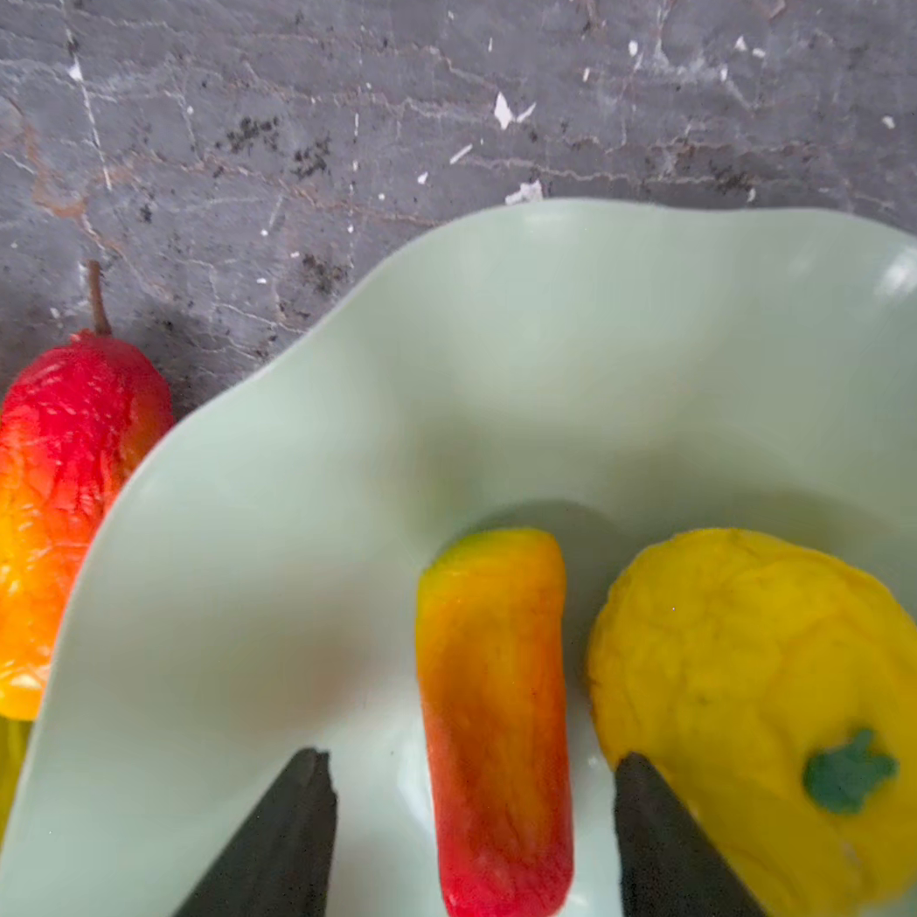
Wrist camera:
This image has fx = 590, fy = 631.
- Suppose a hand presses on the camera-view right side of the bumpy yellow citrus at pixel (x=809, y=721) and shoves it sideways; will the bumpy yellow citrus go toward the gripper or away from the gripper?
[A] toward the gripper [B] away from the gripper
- A
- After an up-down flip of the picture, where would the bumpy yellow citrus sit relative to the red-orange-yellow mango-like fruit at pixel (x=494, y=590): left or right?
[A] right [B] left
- A
